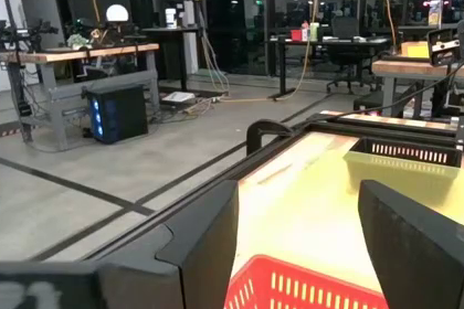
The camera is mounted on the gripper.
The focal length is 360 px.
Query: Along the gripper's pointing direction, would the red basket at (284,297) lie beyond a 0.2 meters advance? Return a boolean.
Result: False
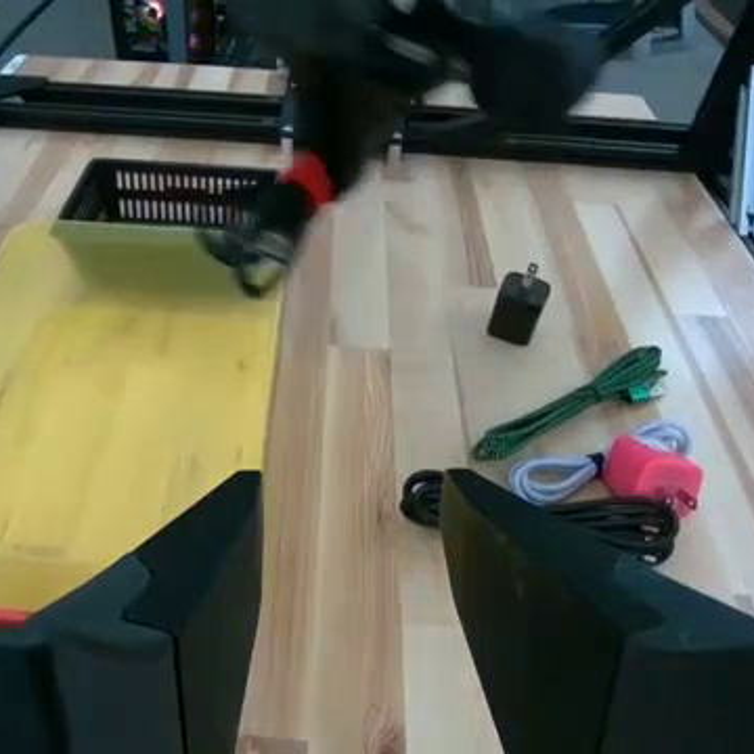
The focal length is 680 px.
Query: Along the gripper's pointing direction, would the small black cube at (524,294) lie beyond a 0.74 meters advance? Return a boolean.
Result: False
